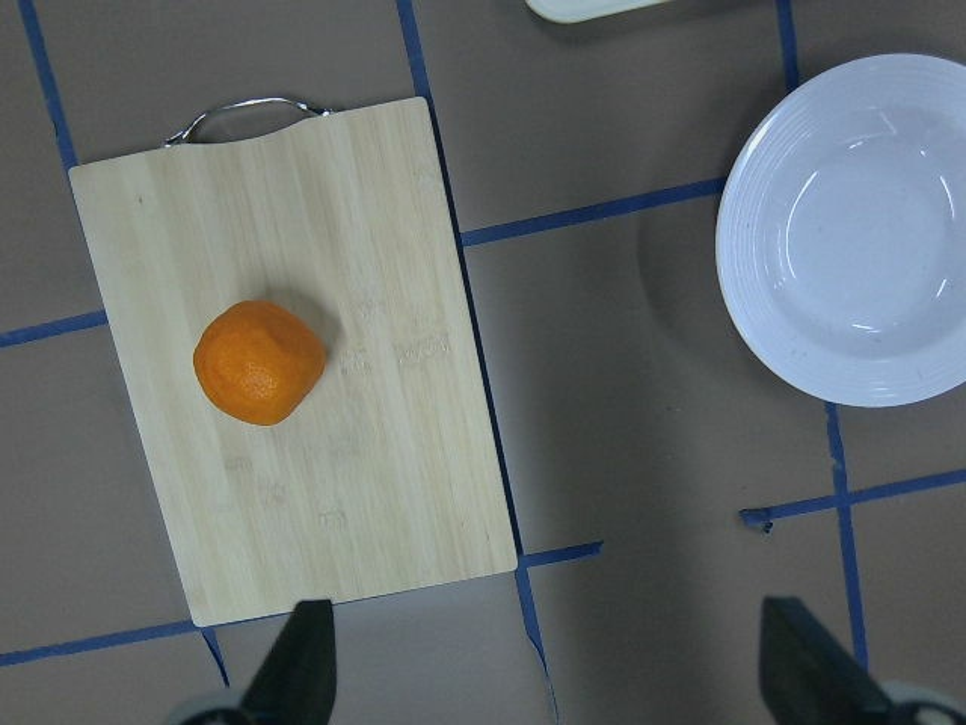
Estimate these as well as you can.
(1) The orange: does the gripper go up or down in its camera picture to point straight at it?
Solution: Up.
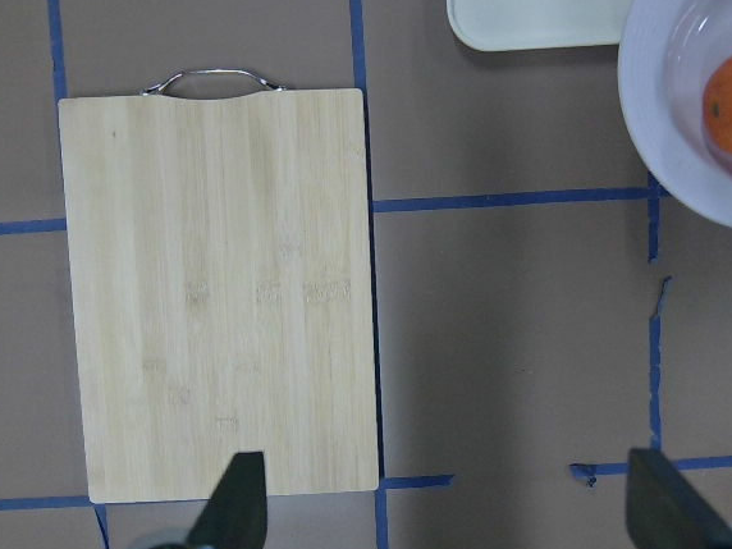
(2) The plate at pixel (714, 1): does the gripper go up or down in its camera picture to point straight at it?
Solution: Up.
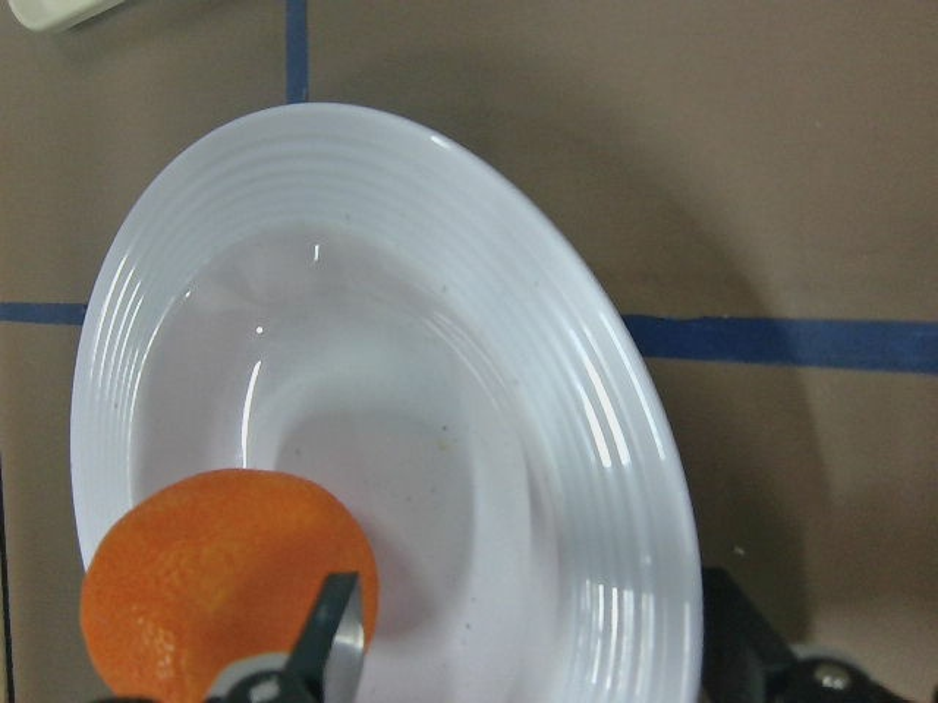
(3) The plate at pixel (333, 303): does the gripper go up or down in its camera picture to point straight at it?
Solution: Up.
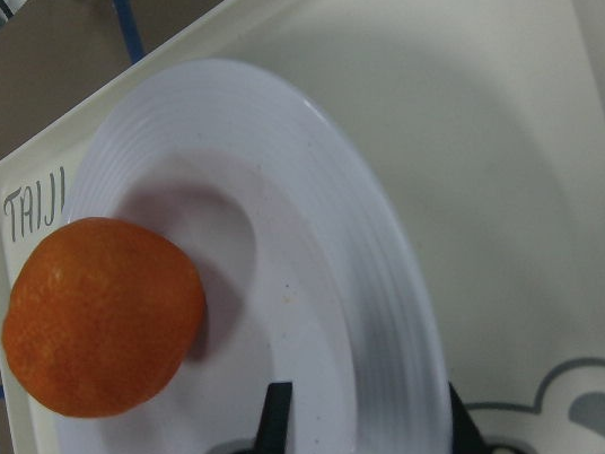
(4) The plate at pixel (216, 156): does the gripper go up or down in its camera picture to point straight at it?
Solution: Up.
